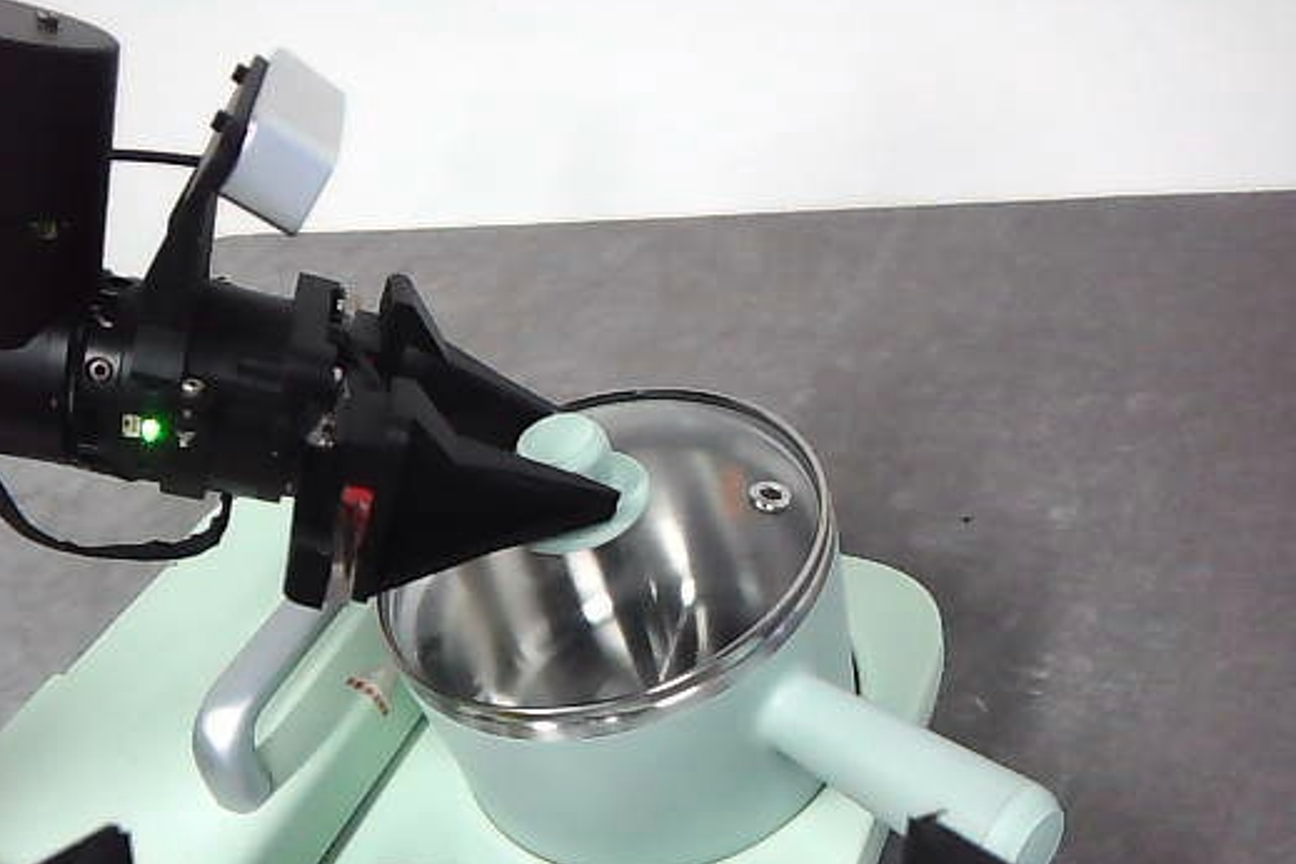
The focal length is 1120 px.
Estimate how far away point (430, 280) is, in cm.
88.1
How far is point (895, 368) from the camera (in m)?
0.626
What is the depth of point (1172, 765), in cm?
41.3
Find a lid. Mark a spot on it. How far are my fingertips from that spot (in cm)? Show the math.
Where the fingertips would meet: pixel (525, 858), depth ≈ 12.3 cm
Lid: pixel (750, 553), depth ≈ 34.9 cm
Forward = object depth - fingertip depth = 34.9 - 12.3 = 22.6 cm
Right of the fingertips ≈ 7.2 cm
Down from the fingertips ≈ -4.1 cm
Distance = sqrt(forward^2 + right^2 + down^2) = sqrt(22.6^2 + 7.2^2 + (-4.1)^2) = 24.1 cm
